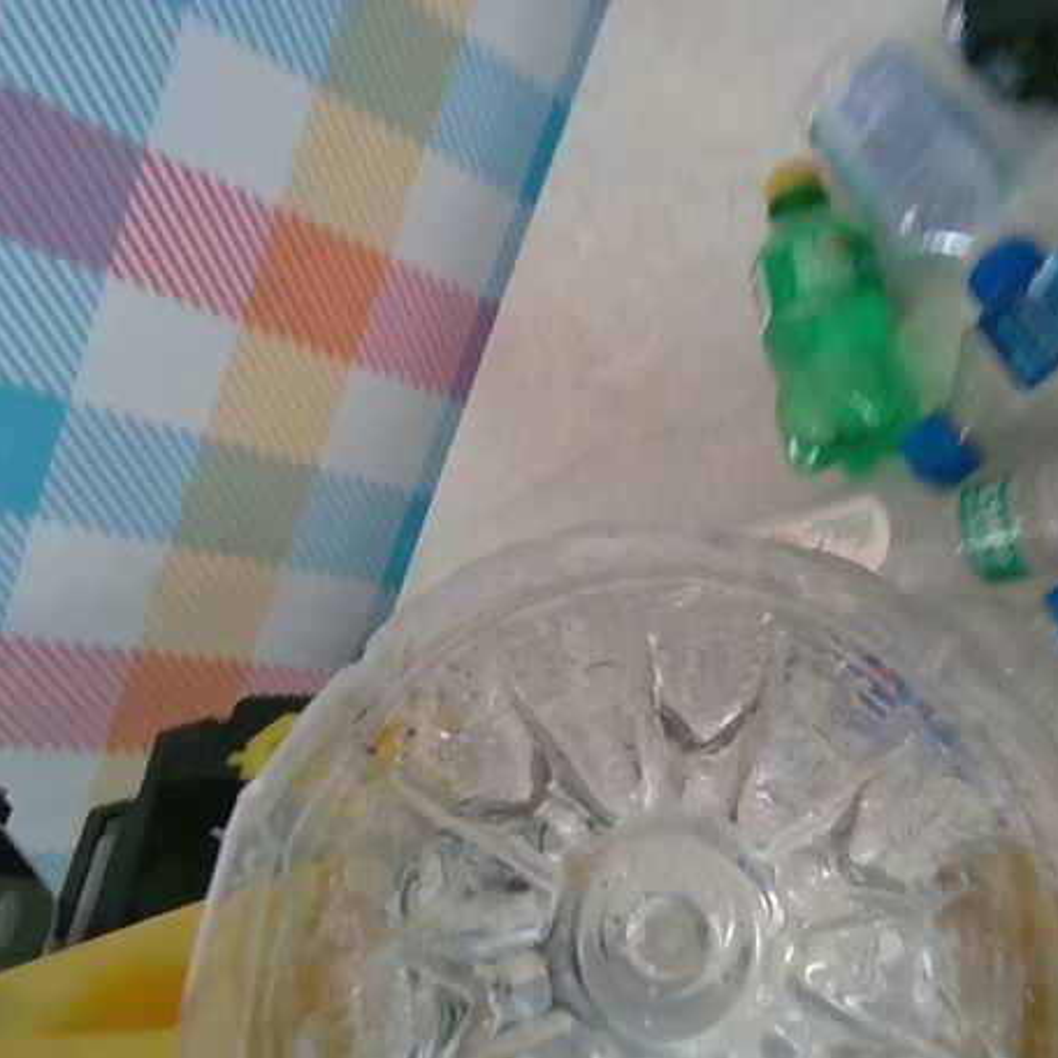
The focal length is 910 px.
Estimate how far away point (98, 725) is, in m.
0.689
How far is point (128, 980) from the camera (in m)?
0.070
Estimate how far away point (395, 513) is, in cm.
78.1
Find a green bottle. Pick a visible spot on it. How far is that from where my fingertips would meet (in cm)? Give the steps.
Where the fingertips would meet: at (667, 903), depth ≈ 9.3 cm
Green bottle: at (845, 400), depth ≈ 38.2 cm
Forward = object depth − fingertip depth = 38.2 − 9.3 = 28.9 cm
Right of the fingertips ≈ 7.9 cm
Down from the fingertips ≈ -10.2 cm
Total distance = √(forward² + right² + down²) = √(28.9² + 7.9² + (-10.2)²) = 31.6 cm
